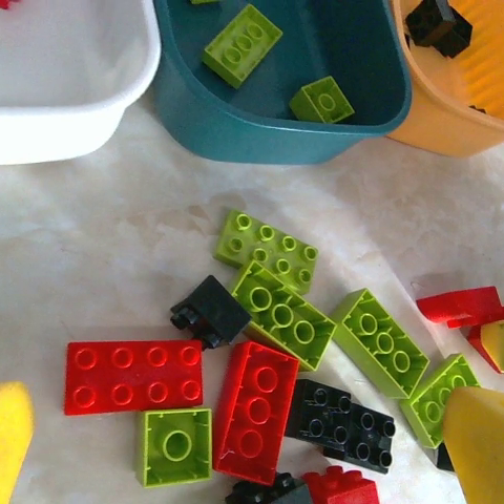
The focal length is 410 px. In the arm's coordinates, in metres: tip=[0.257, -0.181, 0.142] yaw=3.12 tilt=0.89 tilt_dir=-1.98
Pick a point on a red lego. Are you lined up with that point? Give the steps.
Red lego: pixel (257, 397)
Where the gripper would land, going straight down: (134, 403)
Offset right in the picture ≈ 0.062 m
Offset up in the picture ≈ 0.003 m
Picture right, in the arm's axes = (cos(yaw), sin(yaw)) = (cos(3.12), sin(3.12)) = (-1.000, 0.022)
Picture up, in the arm's axes = (-sin(yaw), cos(yaw)) = (-0.022, -1.000)
Move = offset right × picture right + offset up × picture up = 0.062 × (-1.000, 0.022) + 0.003 × (-0.022, -1.000) = (-0.062, -0.002) m
New position = tip + move = (0.257, -0.181) + (-0.062, -0.002) = (0.195, -0.183) m
Distance to move = √((-0.062)² + (-0.002)²) = 0.062 m
Lined up (within 0.02 m)? 0.062 ≥ 0.02, so no
